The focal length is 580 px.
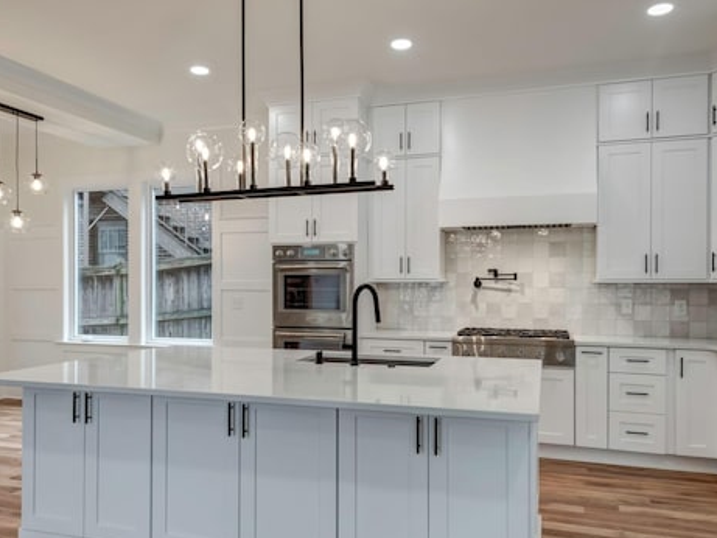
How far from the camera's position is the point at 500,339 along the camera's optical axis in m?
4.35

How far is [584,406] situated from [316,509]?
2.62 metres

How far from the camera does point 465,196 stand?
15.6 feet

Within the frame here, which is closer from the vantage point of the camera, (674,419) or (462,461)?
(462,461)

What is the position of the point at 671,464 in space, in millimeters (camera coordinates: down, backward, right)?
(1409, -4162, 2254)

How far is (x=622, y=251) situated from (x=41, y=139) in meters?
6.03

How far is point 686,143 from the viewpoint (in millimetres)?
4296

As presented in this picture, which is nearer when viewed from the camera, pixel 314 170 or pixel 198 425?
pixel 198 425

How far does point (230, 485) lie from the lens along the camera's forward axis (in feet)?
8.14

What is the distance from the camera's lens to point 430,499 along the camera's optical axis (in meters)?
2.21

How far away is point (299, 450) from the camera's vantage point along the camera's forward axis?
7.87 ft

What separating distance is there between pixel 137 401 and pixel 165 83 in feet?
10.1

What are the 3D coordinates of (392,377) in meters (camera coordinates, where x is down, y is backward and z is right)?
(0.47, -2.53, 0.15)

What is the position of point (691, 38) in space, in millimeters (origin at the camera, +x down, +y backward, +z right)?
(-1541, -3969, 2224)

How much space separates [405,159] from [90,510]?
3449mm

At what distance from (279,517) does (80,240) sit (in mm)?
5226

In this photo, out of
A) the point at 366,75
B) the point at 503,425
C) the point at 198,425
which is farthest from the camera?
the point at 366,75

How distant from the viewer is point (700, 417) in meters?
4.01

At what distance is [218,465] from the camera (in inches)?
98.5

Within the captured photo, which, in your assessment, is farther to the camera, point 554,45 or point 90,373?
point 554,45

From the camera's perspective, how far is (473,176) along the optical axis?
15.7ft

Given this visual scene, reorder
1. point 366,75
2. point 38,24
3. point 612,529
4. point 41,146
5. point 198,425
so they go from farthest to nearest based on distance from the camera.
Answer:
point 41,146 → point 366,75 → point 38,24 → point 612,529 → point 198,425

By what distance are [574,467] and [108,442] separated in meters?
3.18
